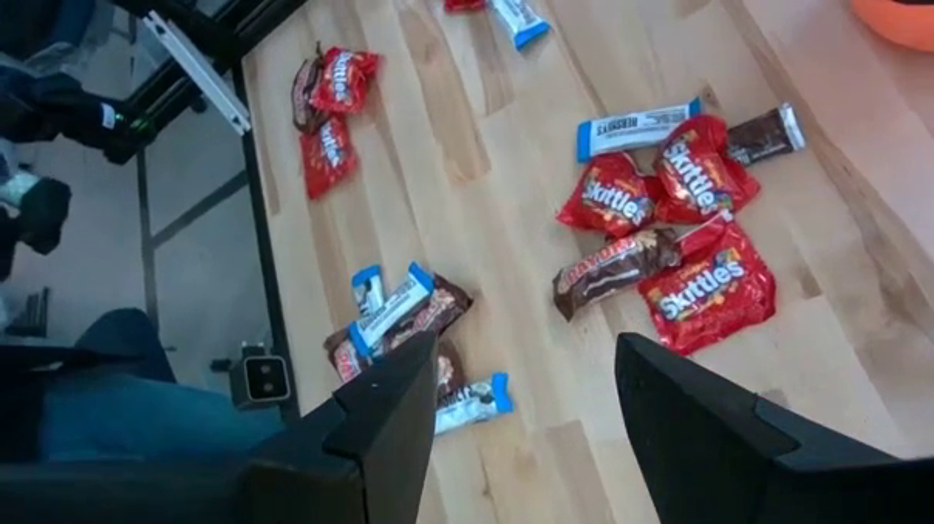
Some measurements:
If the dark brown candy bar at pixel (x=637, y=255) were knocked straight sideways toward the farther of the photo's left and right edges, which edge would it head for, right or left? Left
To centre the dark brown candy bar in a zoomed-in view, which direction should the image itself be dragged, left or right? Left
